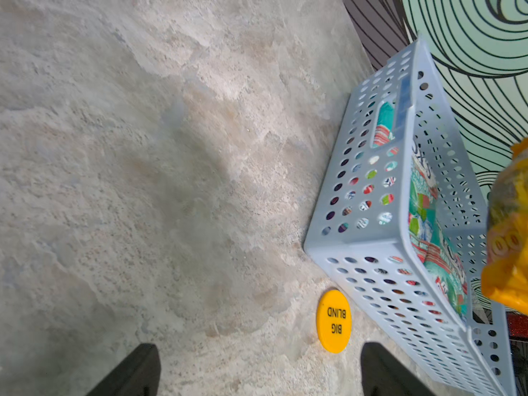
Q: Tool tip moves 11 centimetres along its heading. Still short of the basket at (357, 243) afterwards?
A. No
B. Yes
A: A.
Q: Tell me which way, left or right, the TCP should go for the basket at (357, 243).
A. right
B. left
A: A.
